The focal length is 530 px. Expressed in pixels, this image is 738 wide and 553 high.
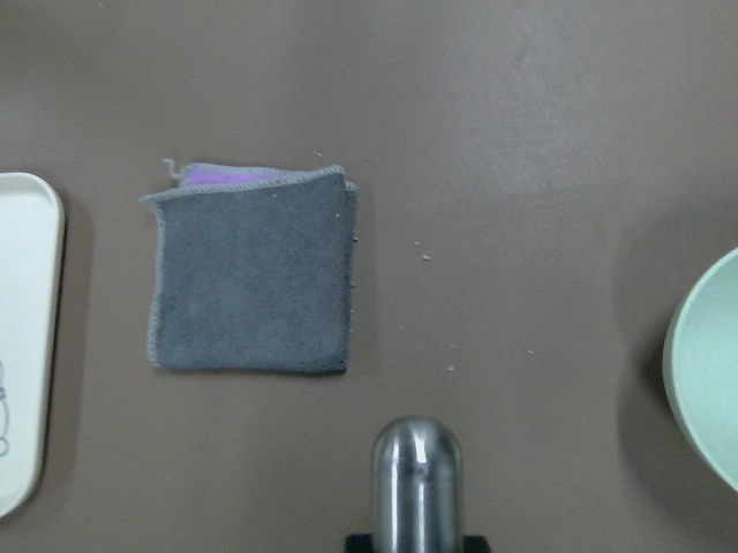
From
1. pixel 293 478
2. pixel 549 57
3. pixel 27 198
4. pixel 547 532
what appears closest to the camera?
pixel 547 532

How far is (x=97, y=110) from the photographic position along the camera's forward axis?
1.221 feet

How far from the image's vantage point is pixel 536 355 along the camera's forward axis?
30.5 cm

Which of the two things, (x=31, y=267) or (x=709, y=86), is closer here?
(x=709, y=86)

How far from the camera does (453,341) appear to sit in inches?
12.30

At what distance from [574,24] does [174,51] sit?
0.268m

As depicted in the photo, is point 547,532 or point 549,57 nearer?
point 547,532

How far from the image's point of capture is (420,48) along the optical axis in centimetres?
34.8

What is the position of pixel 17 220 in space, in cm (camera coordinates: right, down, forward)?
(-24.1, -3.7, 36.3)

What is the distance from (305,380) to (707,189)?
0.261m

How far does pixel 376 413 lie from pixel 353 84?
21.0 centimetres

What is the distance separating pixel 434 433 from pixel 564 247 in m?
0.206

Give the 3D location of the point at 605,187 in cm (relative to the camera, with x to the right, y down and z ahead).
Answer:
(14.0, -5.2, 31.7)

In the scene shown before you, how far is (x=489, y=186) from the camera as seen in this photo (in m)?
0.326

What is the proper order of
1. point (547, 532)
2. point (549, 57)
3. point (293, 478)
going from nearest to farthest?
point (547, 532)
point (293, 478)
point (549, 57)

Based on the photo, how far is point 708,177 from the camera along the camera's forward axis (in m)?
0.310

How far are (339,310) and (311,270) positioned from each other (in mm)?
31

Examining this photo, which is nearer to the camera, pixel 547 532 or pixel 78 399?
pixel 547 532

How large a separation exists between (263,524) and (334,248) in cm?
16.6

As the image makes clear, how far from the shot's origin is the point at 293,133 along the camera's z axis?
350 mm

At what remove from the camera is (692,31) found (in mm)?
326

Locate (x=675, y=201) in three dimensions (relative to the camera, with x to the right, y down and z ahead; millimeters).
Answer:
(177, -43, 310)

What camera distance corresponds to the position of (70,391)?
13.29 inches
